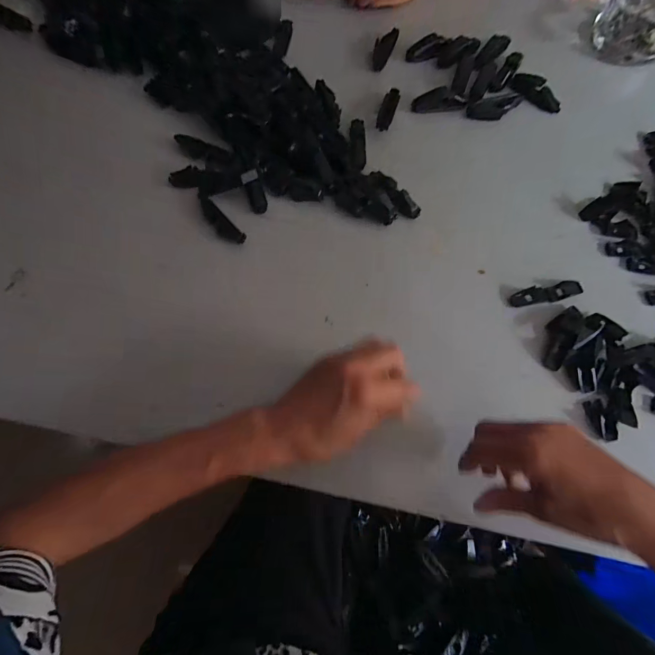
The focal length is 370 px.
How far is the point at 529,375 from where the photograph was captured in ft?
1.286

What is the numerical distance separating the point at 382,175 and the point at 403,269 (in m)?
0.124

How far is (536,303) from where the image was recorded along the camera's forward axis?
0.412m

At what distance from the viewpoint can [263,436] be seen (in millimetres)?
282

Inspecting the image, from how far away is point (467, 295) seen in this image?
0.420 meters

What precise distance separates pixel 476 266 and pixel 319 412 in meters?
0.274

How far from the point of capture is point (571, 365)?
0.385 metres

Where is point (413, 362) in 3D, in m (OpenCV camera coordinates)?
(0.096, 0.039, 0.414)

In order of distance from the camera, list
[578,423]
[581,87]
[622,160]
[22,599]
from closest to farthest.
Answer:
1. [22,599]
2. [578,423]
3. [622,160]
4. [581,87]

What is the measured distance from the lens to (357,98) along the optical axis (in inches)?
19.78

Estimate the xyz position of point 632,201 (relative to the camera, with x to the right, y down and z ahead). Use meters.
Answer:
(0.373, -0.155, 0.452)

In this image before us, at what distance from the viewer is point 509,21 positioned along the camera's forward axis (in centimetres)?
59.7

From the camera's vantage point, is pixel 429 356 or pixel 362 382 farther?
pixel 429 356

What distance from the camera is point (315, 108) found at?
1.568ft

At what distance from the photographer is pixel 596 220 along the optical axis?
0.450m

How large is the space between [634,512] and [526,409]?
0.520 feet

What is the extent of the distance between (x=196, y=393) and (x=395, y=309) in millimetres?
244

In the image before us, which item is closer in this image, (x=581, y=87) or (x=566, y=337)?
(x=566, y=337)

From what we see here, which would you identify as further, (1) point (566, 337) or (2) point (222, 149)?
(2) point (222, 149)

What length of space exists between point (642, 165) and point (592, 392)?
0.328 metres

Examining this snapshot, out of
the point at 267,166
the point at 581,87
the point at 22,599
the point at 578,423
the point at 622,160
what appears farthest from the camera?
the point at 581,87

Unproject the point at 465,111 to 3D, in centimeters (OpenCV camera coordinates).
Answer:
(18.7, -29.3, 50.0)

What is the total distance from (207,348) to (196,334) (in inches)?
0.78
